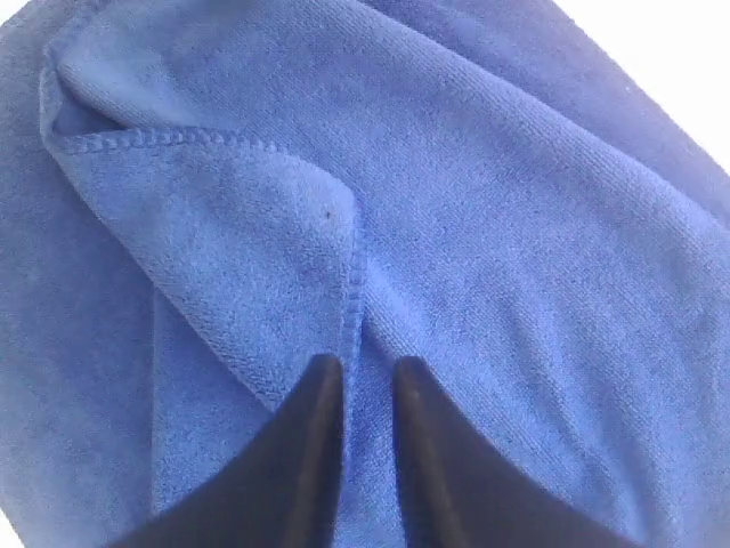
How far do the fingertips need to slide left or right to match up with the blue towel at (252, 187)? 1.5 inches left.
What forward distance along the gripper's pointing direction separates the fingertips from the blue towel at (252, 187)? 3.1 inches.
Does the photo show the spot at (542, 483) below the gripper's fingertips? Yes.
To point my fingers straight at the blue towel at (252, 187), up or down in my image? Up.
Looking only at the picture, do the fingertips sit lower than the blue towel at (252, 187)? Yes.
